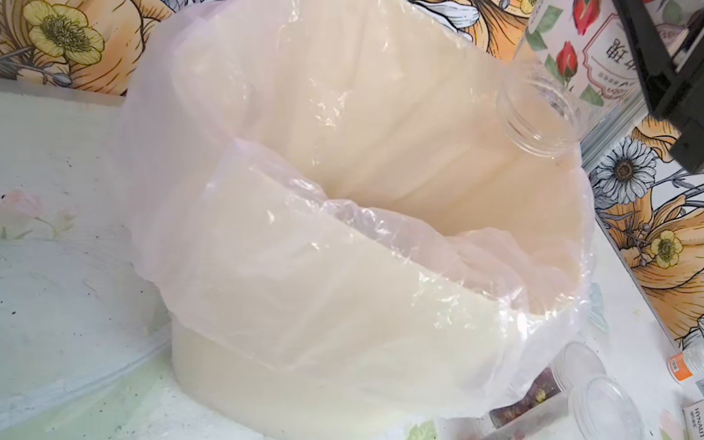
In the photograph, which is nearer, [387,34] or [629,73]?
[629,73]

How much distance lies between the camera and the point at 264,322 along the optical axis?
198 mm

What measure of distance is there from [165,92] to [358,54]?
0.576ft

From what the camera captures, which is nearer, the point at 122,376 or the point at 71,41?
the point at 122,376

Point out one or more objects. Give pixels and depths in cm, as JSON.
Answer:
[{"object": "bag-lined bin", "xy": [367, 250], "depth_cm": 16.9}, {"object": "labelled jar", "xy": [560, 69], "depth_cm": 23.1}]

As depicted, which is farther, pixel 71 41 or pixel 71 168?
pixel 71 41

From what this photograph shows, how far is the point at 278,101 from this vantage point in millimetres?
295

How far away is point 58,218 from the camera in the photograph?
428mm

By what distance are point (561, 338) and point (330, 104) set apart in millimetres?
234

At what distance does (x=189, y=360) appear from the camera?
0.325 m

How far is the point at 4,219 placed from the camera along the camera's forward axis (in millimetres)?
413

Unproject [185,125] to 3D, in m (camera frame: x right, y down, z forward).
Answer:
(-0.057, -0.031, 0.176)

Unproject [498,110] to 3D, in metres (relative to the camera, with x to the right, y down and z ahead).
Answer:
(0.097, -0.068, 0.280)

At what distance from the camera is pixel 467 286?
0.168 metres

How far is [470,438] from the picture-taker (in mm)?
416

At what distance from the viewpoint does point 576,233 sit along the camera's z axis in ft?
0.728

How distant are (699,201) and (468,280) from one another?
749 mm

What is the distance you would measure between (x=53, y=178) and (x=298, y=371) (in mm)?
346
